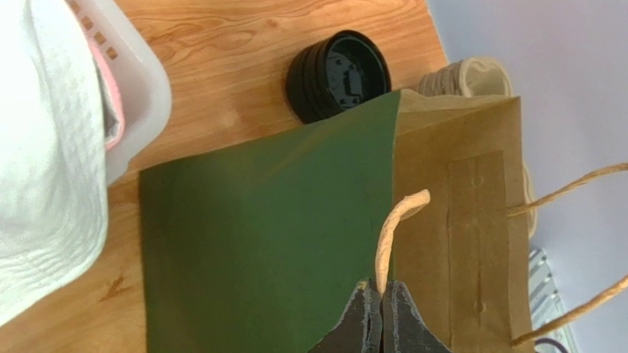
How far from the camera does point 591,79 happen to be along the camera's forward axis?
655 mm

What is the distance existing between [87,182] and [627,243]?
68.8 cm

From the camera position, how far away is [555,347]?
0.749 metres

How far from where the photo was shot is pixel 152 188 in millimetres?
410

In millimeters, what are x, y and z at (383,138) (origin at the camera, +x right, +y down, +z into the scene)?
(30, -16, 224)

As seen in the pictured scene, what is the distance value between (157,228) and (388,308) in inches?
12.31

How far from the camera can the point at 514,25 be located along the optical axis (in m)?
0.706

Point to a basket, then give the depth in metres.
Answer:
(139, 94), 0.350 metres

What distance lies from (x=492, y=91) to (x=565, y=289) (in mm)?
375

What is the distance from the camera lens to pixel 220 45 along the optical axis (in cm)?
51.5

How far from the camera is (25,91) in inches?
8.19

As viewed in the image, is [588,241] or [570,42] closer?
[570,42]

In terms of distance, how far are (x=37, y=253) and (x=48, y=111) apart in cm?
7.5

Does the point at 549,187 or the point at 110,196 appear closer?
the point at 110,196

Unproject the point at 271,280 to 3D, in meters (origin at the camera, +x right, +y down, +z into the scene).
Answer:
(-0.021, 0.053, 0.273)

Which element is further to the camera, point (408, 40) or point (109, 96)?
point (408, 40)

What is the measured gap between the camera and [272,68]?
1.787ft

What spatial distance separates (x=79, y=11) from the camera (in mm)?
345
